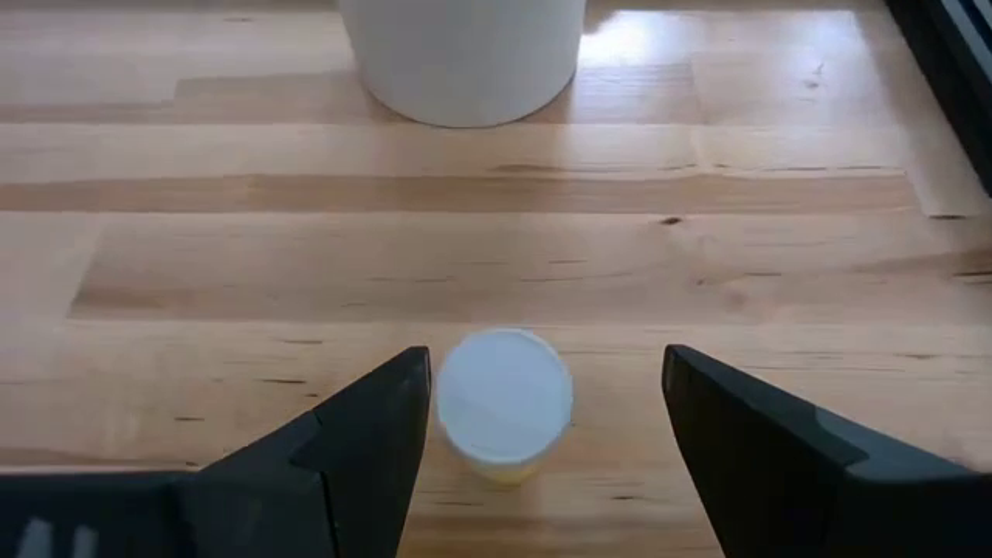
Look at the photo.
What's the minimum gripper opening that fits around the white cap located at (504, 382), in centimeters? About 3 cm
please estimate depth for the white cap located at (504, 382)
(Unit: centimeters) About 10 cm
